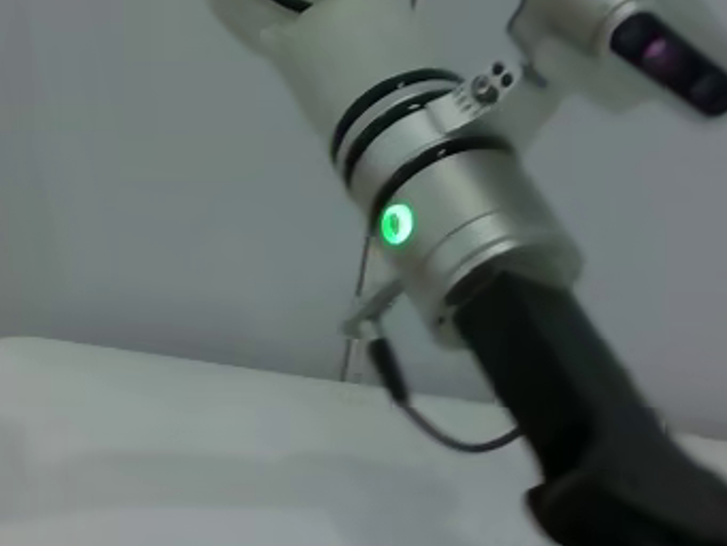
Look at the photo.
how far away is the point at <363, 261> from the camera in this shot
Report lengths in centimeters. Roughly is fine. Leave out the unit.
79
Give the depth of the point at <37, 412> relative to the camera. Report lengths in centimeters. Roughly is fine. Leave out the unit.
65
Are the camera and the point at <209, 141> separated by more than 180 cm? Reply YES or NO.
NO
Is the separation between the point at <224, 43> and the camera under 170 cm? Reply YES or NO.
YES
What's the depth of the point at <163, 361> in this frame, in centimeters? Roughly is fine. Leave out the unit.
77
